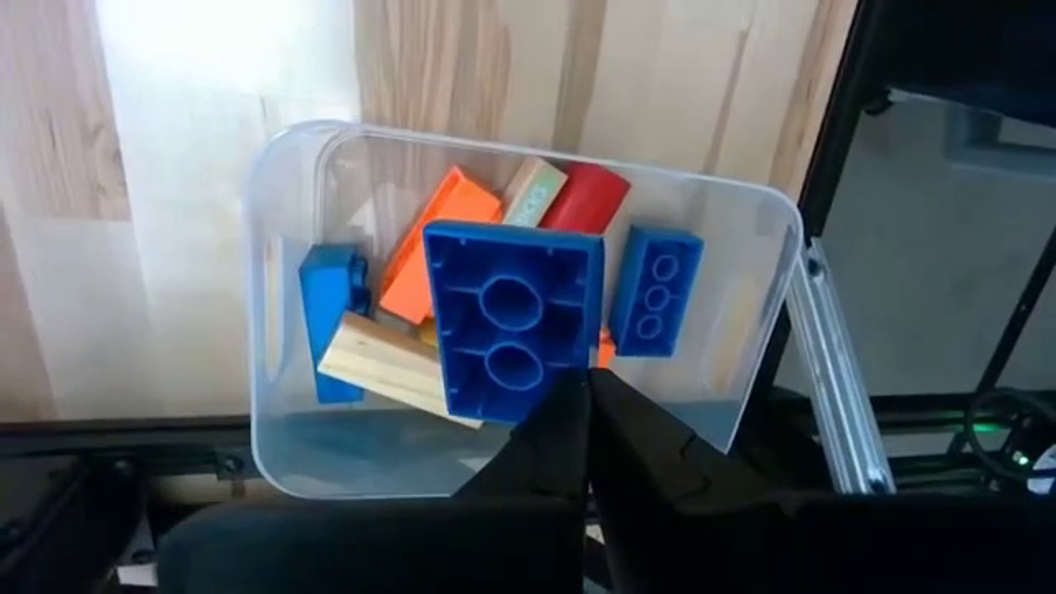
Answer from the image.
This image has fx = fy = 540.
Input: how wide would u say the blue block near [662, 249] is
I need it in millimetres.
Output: 36 mm
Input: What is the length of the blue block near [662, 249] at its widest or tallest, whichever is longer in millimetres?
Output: 65 mm
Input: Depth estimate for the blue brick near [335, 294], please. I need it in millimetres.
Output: 218 mm
